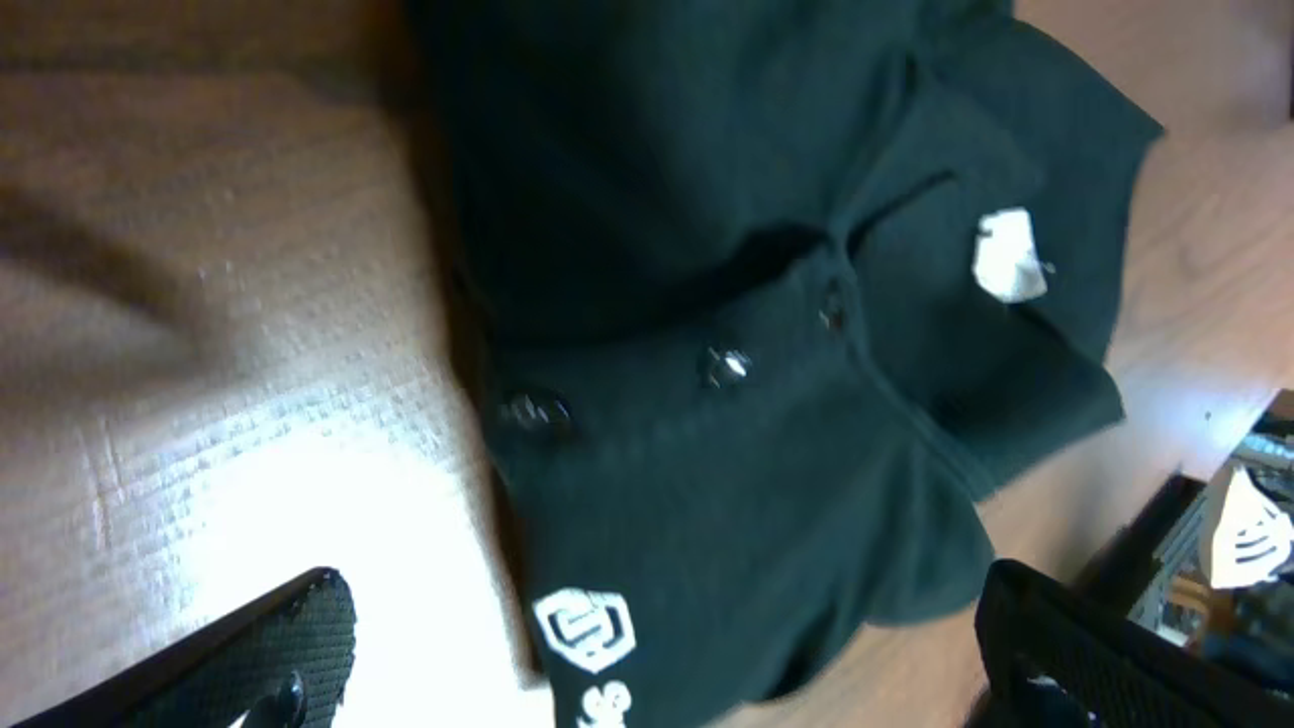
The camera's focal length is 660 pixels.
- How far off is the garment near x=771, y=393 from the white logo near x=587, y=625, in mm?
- 67 mm.
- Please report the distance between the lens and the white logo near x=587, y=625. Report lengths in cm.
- 14.9 cm.
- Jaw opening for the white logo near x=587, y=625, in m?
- 0.020 m.
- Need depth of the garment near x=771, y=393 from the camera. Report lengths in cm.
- 14.5 cm.
